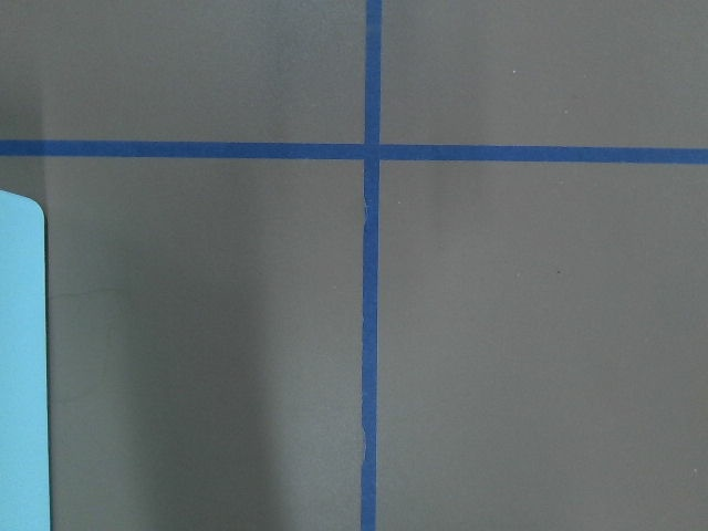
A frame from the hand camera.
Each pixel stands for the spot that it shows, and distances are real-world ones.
Pixel <319, 56> lies at a distance from pixel <599, 236> of about twenty-two centimetres.
The straight-line distance between pixel <658, 462> and pixel <593, 457> is five centimetres.
Along the camera's viewing axis, pixel <593, 457> is thirty-five centimetres out.
The distance between the lens and pixel <414, 282> is thirty-four centimetres.
Measured point to point, pixel <414, 282> and pixel <100, 303> are twenty centimetres apart.
Between pixel <658, 462> and pixel <23, 385>, the nearer to the camera turns out to be pixel <23, 385>.
Along the camera's viewing axis, pixel <100, 303> is thirty-three centimetres out.
From the lens, pixel <319, 56> is about thirty-three centimetres away.
